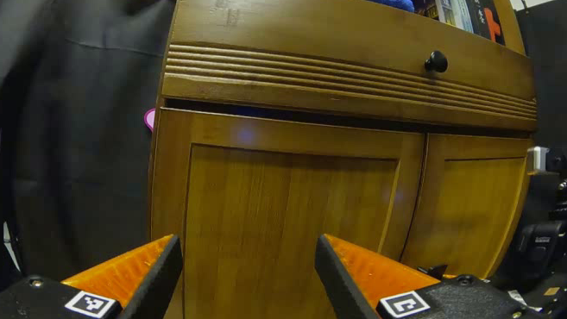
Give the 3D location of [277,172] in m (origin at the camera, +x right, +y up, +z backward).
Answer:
(-0.005, -0.013, -0.251)

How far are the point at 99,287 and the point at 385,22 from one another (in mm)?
331

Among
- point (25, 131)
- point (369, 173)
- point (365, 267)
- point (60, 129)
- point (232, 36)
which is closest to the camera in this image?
point (365, 267)

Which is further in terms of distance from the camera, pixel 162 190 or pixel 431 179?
pixel 431 179

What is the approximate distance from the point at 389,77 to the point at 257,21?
0.470 feet

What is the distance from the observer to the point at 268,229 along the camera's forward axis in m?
0.260

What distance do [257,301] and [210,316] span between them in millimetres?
61

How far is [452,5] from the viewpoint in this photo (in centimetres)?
40.0

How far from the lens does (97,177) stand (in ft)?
1.625

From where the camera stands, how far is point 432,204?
11.73 inches

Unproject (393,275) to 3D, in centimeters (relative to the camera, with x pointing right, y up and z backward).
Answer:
(5.0, -6.1, -10.8)

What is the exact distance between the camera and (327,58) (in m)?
0.234

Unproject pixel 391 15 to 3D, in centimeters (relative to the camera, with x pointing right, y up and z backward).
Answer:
(12.4, 16.9, -24.7)

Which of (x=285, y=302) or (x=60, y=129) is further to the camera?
(x=60, y=129)

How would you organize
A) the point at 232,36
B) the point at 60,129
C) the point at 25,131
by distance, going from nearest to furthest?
1. the point at 232,36
2. the point at 25,131
3. the point at 60,129

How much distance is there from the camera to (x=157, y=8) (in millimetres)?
482

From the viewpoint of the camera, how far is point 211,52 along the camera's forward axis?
21.3cm

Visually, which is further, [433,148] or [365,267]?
[433,148]

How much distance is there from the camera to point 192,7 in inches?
8.09

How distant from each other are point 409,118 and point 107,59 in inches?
22.48

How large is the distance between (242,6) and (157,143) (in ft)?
0.535

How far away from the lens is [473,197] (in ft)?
1.026

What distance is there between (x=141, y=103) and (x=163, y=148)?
1.198 feet
